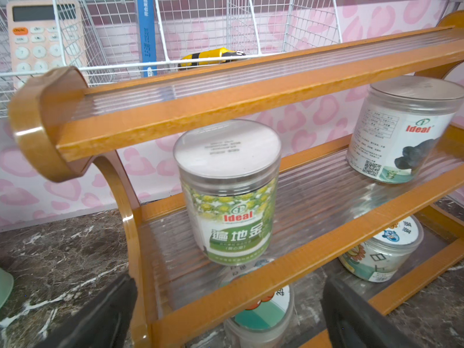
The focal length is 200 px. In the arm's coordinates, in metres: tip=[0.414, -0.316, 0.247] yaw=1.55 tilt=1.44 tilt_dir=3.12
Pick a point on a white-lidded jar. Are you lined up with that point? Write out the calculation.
White-lidded jar: at (375, 259)
Where the gripper would land if lowered straight down: below the picture
Error right in the picture ≈ 0.195 m
Error up in the picture ≈ 0.106 m
Picture right, in the arm's axes = (cos(yaw), sin(yaw)) = (cos(1.55), sin(1.55)) = (0.021, 1.000)
Picture up, in the arm's axes = (-sin(yaw), cos(yaw)) = (-1.000, 0.021)
Move = error right · picture right + error up · picture up = 0.195 · (0.021, 1.000) + 0.106 · (-1.000, 0.021) = (-0.102, 0.197) m
Target = tip + move = (0.414, -0.316) + (-0.102, 0.197) = (0.312, -0.119) m
Distance to move = √((-0.102)² + 0.197²) = 0.222 m
Lined up (within 0.02 m)? 0.222 ≥ 0.02, so no
